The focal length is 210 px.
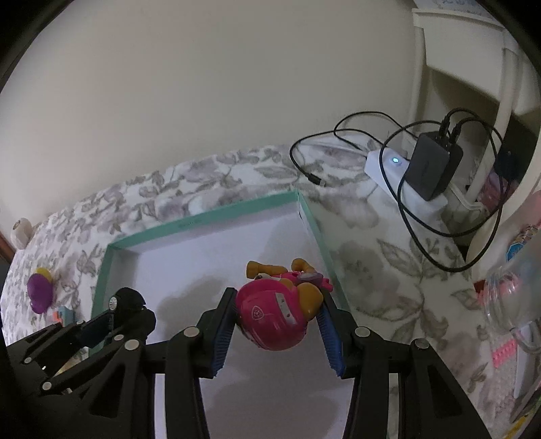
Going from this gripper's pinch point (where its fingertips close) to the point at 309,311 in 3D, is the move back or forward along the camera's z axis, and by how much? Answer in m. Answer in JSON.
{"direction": "back", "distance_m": 0.035}

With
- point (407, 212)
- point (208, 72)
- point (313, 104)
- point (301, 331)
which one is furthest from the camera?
point (313, 104)

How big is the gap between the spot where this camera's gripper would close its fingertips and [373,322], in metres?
0.085

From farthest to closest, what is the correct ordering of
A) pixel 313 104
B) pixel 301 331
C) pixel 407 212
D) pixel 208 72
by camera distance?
pixel 313 104 > pixel 208 72 > pixel 407 212 > pixel 301 331

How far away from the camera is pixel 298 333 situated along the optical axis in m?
0.088

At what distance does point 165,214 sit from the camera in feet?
0.798

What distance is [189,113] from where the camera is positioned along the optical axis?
11.45 inches

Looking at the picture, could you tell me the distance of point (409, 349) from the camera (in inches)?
2.44

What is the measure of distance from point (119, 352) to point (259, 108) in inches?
14.27

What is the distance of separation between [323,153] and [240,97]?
0.548 feet

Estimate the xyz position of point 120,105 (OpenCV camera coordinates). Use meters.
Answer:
(-0.281, -0.244, 0.243)

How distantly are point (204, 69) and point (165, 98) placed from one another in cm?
8.4

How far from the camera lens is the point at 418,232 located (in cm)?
18.6

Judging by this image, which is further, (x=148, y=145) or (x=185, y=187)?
(x=148, y=145)

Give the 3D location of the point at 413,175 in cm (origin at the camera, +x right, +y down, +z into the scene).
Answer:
(14.8, -6.6, 17.7)

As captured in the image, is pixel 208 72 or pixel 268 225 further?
pixel 208 72

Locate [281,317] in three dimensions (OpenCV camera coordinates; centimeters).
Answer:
(0.3, 3.5, 8.6)

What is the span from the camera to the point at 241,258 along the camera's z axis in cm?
19.0

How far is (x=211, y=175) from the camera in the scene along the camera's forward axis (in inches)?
11.27

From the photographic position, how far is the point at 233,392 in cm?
12.0

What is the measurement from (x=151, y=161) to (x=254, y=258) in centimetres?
32.5

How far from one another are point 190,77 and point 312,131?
0.773 ft

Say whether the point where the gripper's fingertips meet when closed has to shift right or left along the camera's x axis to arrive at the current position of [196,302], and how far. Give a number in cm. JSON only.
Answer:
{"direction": "left", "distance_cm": 6.9}

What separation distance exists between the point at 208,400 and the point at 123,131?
0.443m

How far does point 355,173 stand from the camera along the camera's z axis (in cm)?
25.3

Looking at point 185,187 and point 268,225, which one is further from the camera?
point 185,187

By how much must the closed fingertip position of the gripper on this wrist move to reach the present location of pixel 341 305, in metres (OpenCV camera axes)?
(0.045, 0.010, 0.004)
